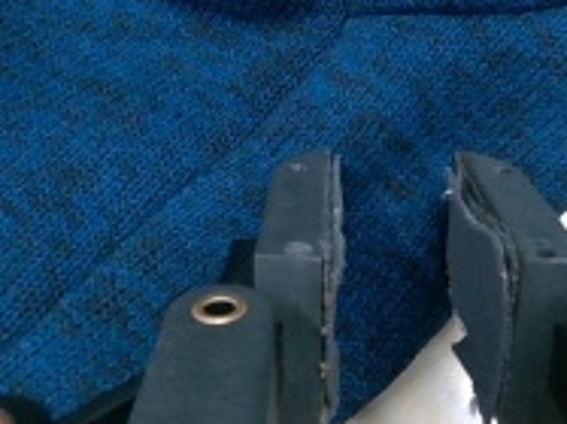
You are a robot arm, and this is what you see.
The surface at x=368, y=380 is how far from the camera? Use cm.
Roughly 9.5 centimetres
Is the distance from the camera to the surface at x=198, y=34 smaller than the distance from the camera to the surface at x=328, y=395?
No
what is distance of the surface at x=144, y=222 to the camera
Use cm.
Roughly 9.3 centimetres
